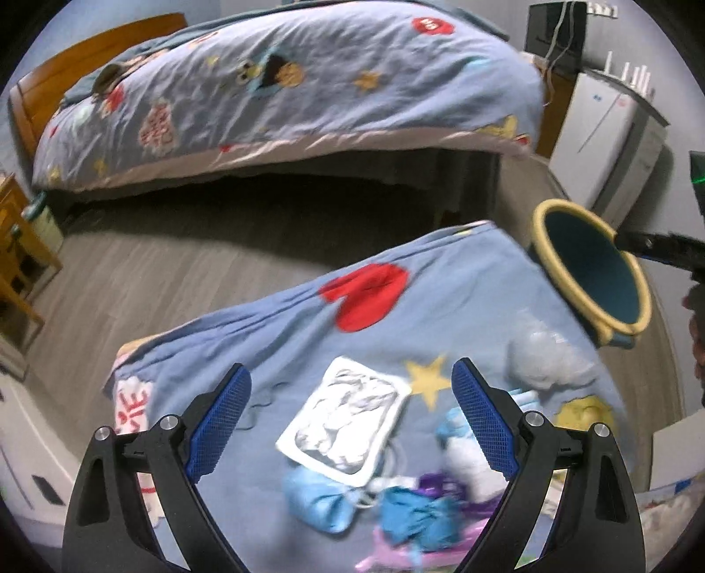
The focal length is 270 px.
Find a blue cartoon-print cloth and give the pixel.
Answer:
(282, 326)

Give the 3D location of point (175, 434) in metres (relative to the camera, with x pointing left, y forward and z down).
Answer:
(0.053, 0.059, 0.043)

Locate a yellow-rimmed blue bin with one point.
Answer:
[588,271]

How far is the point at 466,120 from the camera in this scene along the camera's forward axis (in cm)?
30.3

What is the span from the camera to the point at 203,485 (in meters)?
0.15

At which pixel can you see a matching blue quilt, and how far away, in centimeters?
(287, 83), 38.5 centimeters

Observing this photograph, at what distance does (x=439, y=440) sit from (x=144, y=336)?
0.62m

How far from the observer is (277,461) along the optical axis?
17.9cm

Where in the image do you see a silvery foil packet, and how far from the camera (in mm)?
(346,420), 179 mm

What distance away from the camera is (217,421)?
0.245ft

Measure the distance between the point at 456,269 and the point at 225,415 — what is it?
0.878 ft

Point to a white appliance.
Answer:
(607, 132)

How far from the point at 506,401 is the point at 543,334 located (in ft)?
0.60

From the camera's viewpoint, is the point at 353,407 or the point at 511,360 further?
the point at 511,360

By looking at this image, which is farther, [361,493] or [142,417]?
[142,417]

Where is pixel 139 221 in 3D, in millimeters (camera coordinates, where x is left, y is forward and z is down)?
(740, 706, -242)

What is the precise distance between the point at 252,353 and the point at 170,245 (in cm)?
62.5

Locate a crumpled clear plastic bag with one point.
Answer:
(544, 359)

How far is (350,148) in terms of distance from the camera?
411 mm

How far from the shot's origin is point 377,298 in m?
0.26

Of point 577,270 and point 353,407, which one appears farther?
point 577,270

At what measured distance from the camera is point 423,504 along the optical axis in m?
0.13

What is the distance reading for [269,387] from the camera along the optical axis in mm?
212
